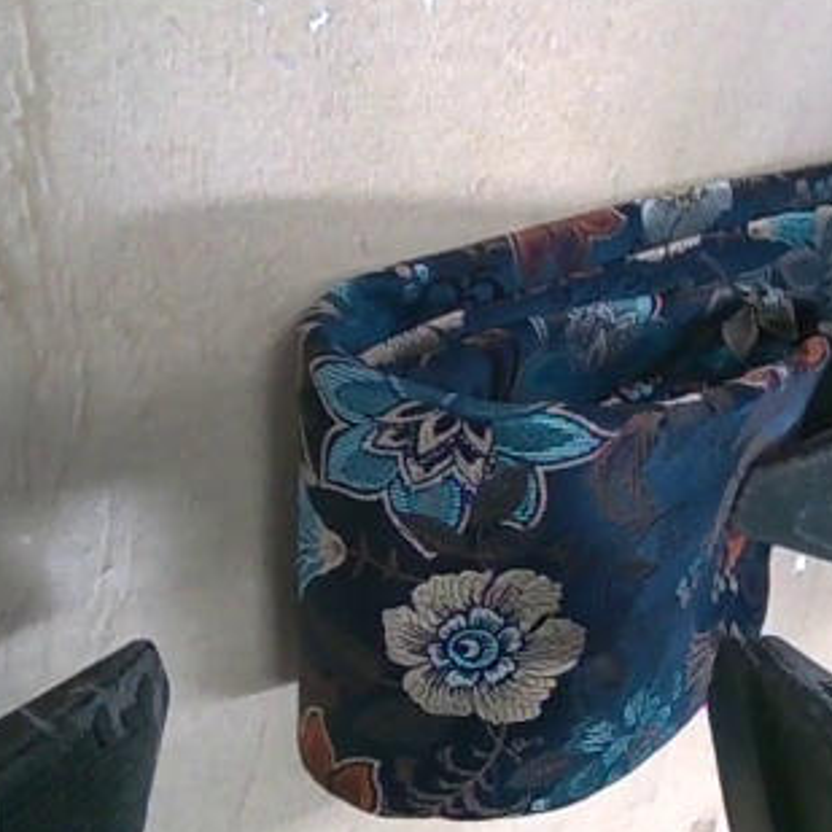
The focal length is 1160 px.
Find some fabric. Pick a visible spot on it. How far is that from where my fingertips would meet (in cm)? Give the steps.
Where the fingertips would meet: at (460, 665), depth ≈ 14.8 cm
Fabric: at (564, 375), depth ≈ 19.5 cm
Ahead = object depth - fingertip depth = 19.5 - 14.8 = 4.7 cm
Right of the fingertips ≈ 1.5 cm
Down from the fingertips ≈ -4.1 cm
Distance = √(ahead² + right² + down²) = √(4.7² + 1.5² + (-4.1)²) = 6.4 cm
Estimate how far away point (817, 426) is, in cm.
22.1
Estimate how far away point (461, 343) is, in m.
0.181
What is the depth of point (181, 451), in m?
0.165
